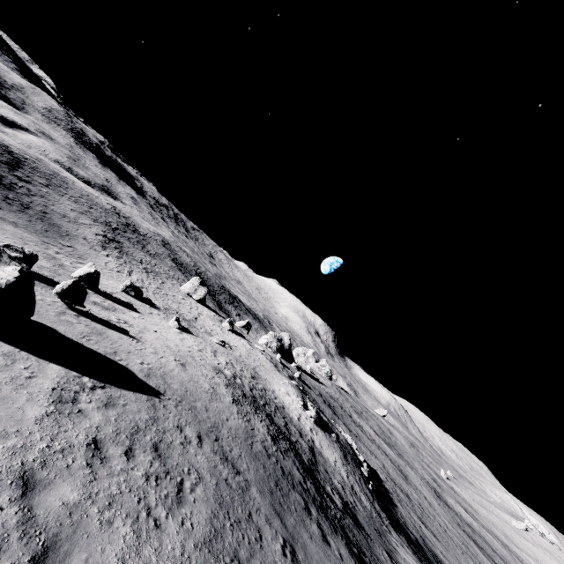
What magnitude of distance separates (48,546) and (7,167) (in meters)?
59.5

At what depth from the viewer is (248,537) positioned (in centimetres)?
902

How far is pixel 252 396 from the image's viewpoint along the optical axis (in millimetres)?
24922

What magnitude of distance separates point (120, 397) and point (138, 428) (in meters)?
1.65

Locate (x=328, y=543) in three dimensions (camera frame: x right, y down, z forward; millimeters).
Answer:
(2052, 11589, 12508)

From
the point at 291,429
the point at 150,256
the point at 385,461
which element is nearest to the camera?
the point at 291,429

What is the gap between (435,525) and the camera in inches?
1774

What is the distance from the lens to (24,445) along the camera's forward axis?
6.63 m

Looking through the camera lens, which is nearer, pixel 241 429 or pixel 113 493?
pixel 113 493

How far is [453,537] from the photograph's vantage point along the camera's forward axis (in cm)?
4741

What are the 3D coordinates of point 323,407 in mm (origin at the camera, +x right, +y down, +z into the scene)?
(8159, 24478, 54969)

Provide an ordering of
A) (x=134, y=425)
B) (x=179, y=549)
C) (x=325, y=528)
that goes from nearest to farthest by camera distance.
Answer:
(x=179, y=549)
(x=134, y=425)
(x=325, y=528)

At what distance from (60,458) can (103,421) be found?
2193 mm

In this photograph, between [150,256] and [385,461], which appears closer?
[385,461]

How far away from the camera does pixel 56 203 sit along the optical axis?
161 ft

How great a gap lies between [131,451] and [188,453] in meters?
2.53

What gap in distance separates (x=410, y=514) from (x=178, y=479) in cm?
4577

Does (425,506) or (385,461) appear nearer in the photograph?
(425,506)

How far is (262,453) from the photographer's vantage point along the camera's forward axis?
613 inches

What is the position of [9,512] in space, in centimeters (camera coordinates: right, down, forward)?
(-507, 429, 525)

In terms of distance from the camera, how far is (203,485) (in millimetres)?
9602

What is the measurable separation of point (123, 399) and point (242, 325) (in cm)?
6688

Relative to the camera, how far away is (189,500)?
854 cm
